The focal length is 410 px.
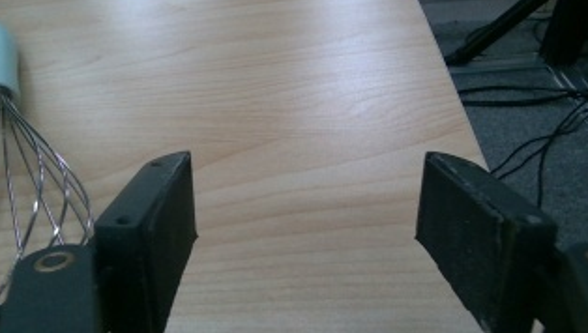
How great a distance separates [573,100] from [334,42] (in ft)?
3.731

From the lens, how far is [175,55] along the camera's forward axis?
261mm

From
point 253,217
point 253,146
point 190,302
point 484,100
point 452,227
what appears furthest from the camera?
point 484,100

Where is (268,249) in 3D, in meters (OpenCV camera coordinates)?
(-0.010, 0.031, 0.151)

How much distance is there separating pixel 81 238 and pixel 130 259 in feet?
0.362

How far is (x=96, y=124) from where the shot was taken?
0.711 feet

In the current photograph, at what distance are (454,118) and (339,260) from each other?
91mm

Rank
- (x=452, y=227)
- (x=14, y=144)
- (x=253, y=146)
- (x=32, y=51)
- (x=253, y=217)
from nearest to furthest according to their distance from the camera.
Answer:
(x=452, y=227)
(x=253, y=217)
(x=253, y=146)
(x=14, y=144)
(x=32, y=51)

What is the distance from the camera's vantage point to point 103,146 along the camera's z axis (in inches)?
7.99

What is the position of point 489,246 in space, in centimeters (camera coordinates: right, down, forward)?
(3.5, 1.4, 7.4)

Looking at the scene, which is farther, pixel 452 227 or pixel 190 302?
pixel 190 302

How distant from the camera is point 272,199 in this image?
6.57 inches

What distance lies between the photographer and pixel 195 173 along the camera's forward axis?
7.21 inches

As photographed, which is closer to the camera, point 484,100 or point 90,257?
point 90,257

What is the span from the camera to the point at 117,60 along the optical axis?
0.868 feet

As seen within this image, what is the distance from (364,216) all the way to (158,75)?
0.525ft

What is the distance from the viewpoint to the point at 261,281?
0.142m

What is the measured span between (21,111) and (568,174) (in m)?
1.068

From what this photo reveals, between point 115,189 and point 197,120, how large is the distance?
0.054 meters

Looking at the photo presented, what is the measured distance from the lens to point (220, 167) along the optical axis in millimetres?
183

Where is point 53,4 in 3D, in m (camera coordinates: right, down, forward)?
(-0.211, -0.142, 0.350)

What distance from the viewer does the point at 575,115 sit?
3.510 feet

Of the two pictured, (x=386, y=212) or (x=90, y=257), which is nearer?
(x=90, y=257)
